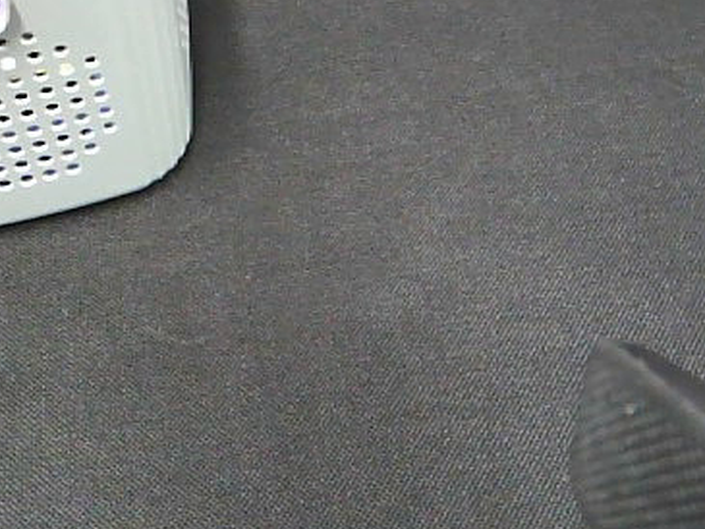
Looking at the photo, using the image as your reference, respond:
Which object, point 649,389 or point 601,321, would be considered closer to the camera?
point 649,389

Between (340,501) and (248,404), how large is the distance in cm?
5.1

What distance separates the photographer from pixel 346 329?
396mm

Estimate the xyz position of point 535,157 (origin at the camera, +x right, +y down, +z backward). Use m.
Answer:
(0.083, -0.049, -0.446)

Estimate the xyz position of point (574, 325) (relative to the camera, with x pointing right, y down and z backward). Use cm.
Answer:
(8.7, 2.3, -39.9)

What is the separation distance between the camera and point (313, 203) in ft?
1.408

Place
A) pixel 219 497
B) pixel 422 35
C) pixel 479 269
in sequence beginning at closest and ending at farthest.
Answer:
pixel 219 497
pixel 479 269
pixel 422 35

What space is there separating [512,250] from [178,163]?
155mm

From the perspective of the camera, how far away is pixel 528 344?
0.395m

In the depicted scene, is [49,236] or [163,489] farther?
[49,236]

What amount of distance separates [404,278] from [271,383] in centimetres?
7.3

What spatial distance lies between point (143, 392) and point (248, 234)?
8.4 cm

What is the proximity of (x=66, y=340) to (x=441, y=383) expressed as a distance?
0.502 feet

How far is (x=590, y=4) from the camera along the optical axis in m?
0.502

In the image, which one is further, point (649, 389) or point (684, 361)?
point (684, 361)

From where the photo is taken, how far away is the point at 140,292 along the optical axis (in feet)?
1.324

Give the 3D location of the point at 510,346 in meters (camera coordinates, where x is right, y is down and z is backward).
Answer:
(0.062, 0.032, -0.394)

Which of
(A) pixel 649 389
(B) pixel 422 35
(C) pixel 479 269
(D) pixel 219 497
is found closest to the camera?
(A) pixel 649 389

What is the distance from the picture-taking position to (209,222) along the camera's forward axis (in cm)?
42.3

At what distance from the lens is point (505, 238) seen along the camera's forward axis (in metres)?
0.421

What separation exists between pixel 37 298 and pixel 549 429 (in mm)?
213

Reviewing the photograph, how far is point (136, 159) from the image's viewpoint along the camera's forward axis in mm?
406

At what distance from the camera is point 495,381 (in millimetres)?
385
